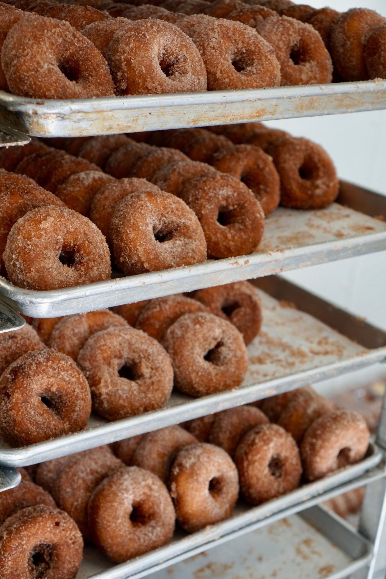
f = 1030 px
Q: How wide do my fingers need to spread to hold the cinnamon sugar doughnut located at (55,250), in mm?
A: about 83 mm
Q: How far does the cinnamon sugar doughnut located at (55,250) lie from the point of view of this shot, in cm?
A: about 83.4 cm
